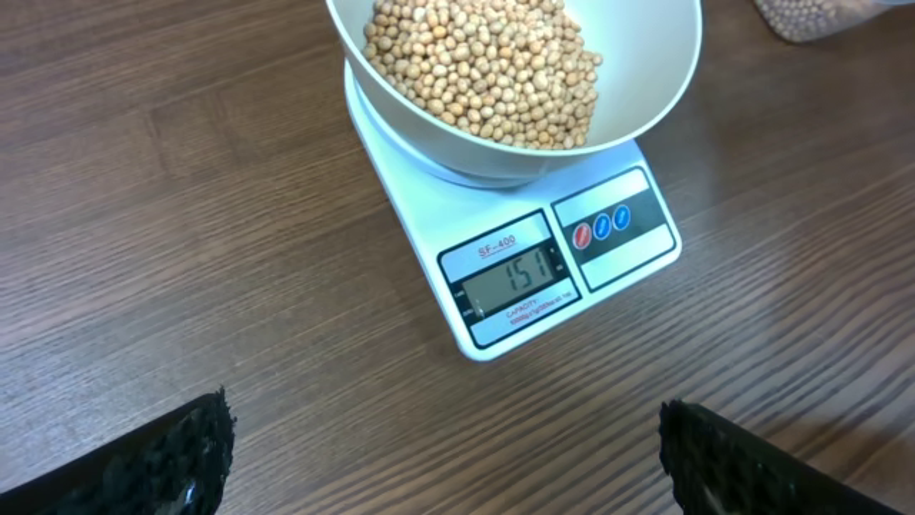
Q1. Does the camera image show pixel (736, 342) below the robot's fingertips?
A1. no

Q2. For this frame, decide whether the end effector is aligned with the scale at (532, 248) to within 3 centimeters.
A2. no

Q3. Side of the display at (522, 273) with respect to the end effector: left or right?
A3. right

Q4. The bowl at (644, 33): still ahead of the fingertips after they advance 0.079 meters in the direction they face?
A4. yes

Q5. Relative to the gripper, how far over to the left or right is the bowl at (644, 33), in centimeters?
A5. right 9.5 centimeters

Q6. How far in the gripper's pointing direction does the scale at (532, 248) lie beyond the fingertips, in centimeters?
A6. approx. 16.0 centimeters

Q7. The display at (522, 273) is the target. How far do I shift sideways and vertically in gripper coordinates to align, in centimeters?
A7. right 3.5 centimeters, down 4.6 centimeters

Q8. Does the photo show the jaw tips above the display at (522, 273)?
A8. no

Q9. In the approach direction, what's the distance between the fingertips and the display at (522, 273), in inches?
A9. approx. 6.0 inches

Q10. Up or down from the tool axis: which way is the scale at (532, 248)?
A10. down

